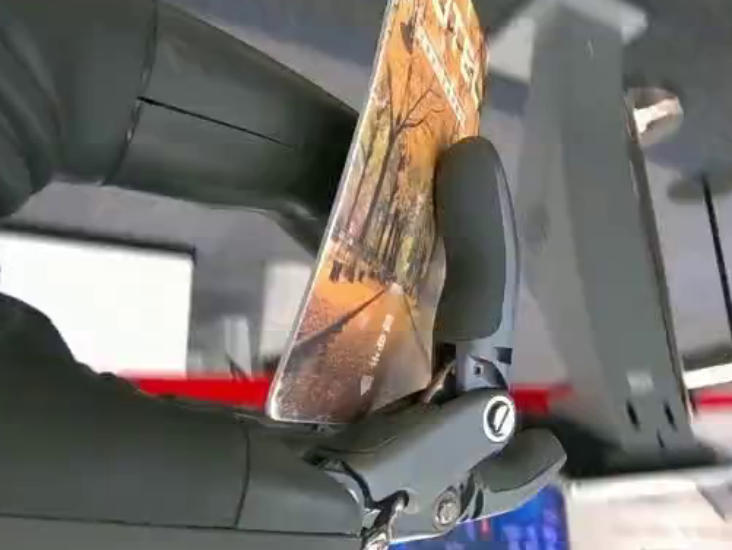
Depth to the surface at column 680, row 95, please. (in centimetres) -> The camera is 167.6 cm from the surface at column 680, row 95.
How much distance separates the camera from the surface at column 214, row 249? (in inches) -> 107.7 in.
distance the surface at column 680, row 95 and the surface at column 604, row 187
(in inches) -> Straight line: 26.3 in.
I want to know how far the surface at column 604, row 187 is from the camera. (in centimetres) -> Estimated at 123.8 cm.
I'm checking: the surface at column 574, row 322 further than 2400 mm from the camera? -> no
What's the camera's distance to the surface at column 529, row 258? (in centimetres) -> It's roughly 130.3 cm from the lens.
